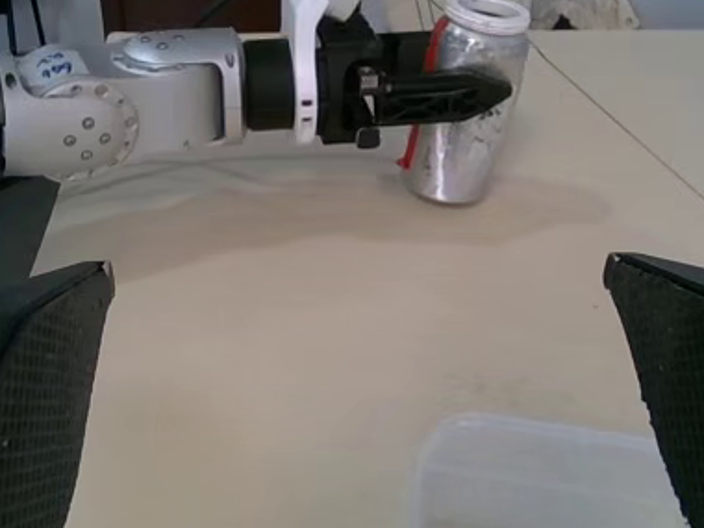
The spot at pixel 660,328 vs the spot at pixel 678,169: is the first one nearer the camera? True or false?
true
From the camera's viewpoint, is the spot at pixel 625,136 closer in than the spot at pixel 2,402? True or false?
false
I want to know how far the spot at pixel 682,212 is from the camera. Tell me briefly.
Looks like 44.7 centimeters.
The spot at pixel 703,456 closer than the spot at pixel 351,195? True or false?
true
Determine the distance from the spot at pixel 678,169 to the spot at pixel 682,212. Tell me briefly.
Somewhere around 5.8 centimeters.
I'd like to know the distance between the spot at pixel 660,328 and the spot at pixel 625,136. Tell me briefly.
Around 47.9 centimeters, point to point.
